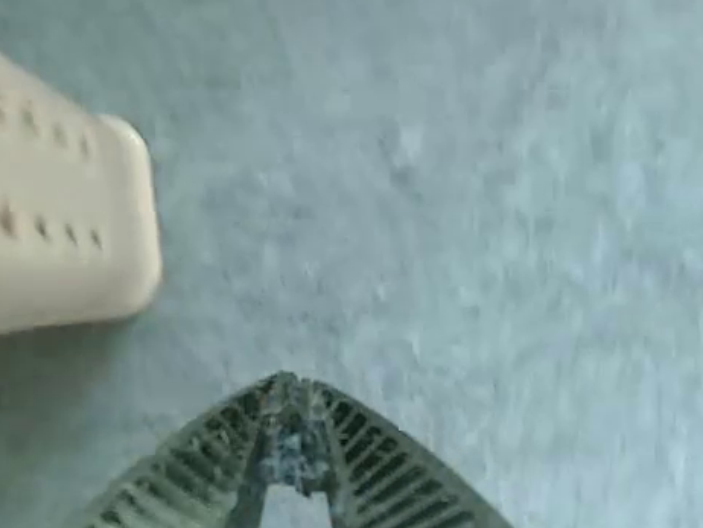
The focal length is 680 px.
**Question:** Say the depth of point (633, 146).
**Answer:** roughly 239 mm

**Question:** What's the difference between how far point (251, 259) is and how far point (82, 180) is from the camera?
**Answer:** roughly 47 mm

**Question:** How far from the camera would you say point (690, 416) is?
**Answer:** roughly 233 mm

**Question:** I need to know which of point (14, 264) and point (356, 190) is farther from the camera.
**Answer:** point (356, 190)

